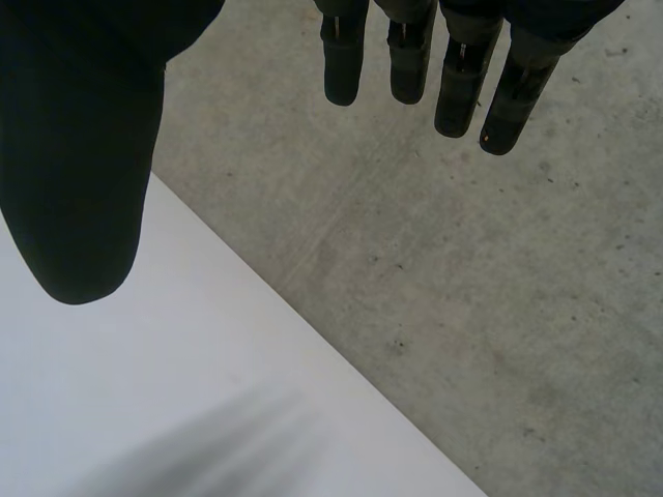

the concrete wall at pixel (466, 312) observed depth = 581 mm.
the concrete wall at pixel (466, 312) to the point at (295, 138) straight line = 392 mm.
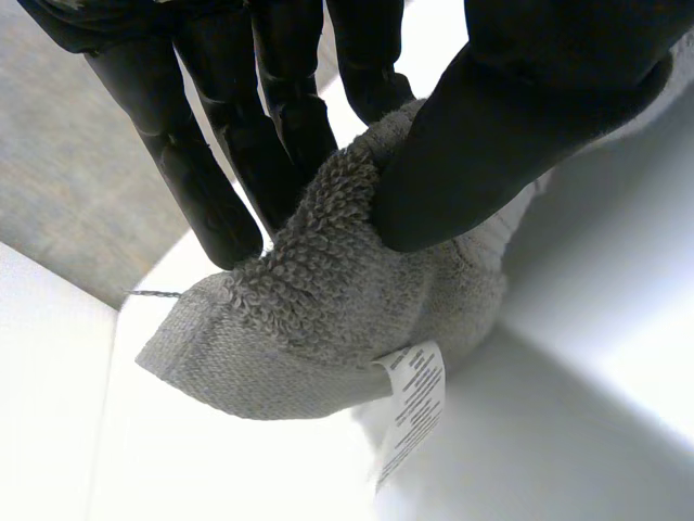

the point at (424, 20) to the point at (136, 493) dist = 672 mm.
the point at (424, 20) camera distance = 611 mm.
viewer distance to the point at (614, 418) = 184 mm.
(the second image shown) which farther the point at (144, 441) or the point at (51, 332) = The point at (51, 332).
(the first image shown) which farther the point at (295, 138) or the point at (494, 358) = The point at (295, 138).
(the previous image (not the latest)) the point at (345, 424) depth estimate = 486 mm.
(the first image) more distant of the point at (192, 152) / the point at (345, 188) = The point at (192, 152).
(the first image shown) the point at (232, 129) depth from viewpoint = 743 mm.
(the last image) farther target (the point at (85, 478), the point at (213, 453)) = The point at (85, 478).
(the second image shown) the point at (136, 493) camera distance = 365 mm.
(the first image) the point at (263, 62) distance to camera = 725 mm.
